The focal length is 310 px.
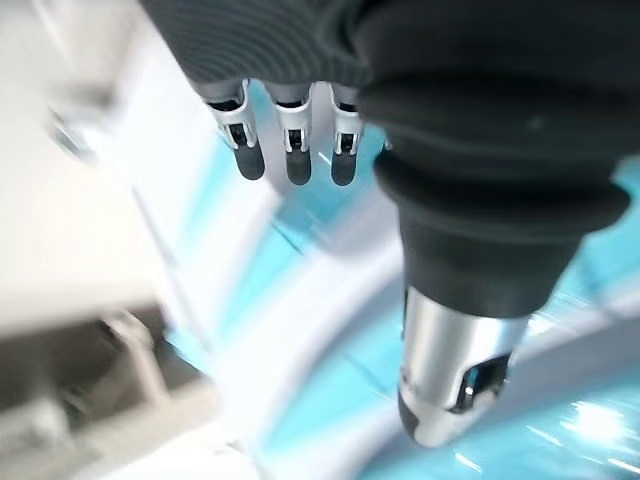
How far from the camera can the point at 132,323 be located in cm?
114.5

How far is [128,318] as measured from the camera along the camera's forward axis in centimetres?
111.6

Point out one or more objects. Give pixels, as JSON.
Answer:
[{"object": "blue fronts", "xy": [331, 391]}]
